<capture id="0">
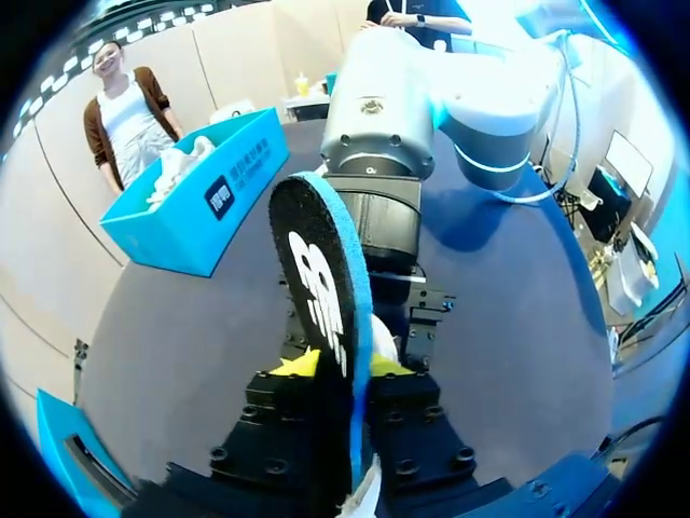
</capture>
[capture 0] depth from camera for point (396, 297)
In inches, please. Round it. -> Depth: 6 inches.
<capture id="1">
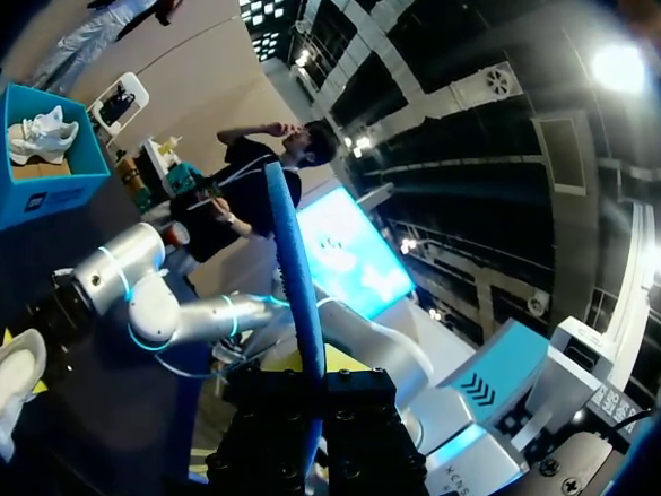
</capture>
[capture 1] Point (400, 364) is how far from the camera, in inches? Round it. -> Roughly 12 inches from the viewpoint.
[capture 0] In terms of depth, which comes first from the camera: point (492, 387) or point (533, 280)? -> Point (492, 387) is closest.
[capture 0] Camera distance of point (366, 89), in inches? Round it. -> Maybe 5 inches.
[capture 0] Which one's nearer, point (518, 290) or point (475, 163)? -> The nearer one is point (475, 163).
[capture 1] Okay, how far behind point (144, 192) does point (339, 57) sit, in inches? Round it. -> My estimate is 122 inches.
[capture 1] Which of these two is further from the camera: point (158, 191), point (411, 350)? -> That's point (158, 191).
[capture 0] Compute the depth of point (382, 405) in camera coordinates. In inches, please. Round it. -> 3 inches from the camera.
